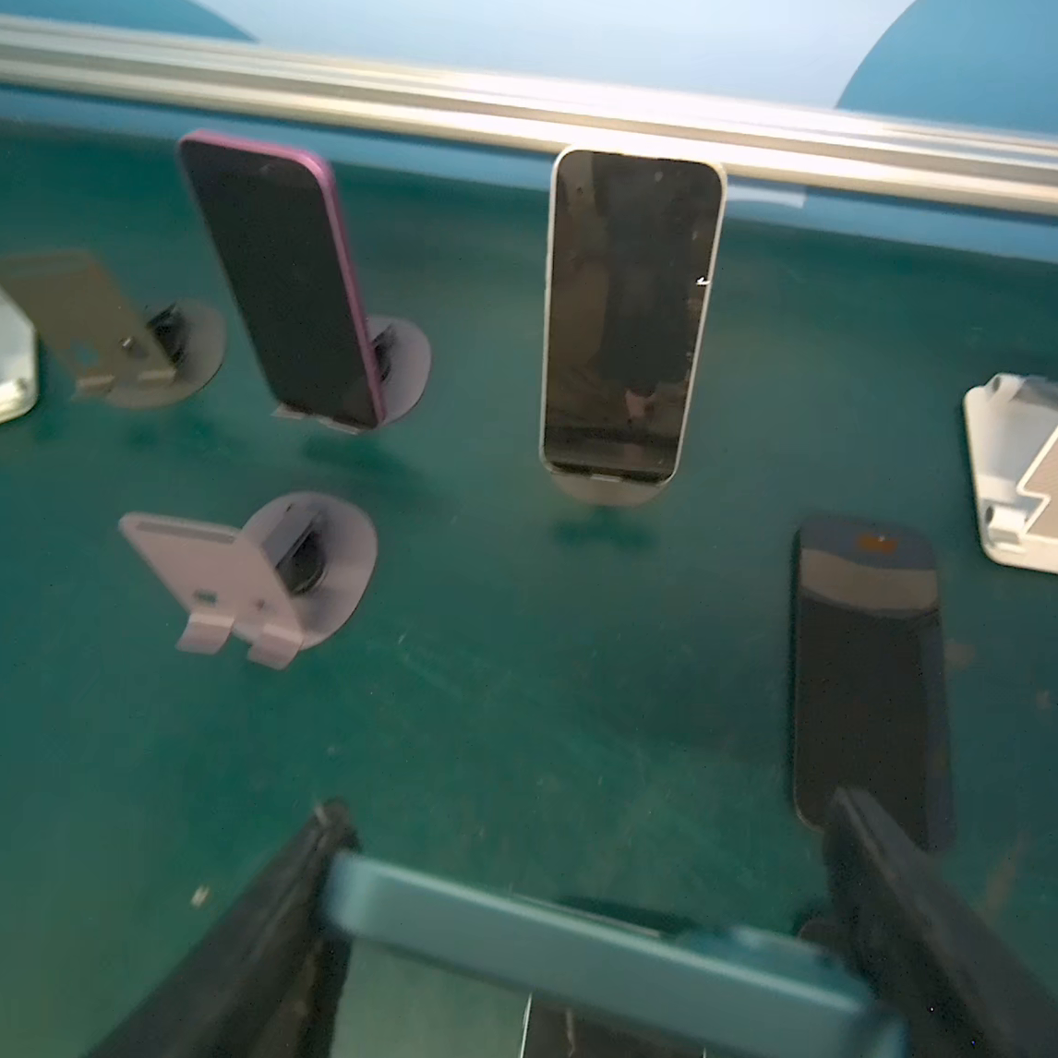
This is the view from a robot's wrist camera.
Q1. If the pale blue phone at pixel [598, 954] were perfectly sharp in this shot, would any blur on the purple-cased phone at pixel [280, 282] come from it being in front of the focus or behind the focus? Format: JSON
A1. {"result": "behind the focus"}

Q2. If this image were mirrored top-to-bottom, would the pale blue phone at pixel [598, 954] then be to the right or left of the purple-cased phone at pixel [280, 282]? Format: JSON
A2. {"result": "right"}

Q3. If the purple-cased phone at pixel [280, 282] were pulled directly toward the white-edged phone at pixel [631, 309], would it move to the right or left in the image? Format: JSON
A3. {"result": "right"}

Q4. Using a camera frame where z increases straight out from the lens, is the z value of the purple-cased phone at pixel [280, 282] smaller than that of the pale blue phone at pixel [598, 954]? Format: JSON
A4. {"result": "no"}

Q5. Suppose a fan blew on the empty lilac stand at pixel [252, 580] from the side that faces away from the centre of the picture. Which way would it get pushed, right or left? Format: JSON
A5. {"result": "right"}

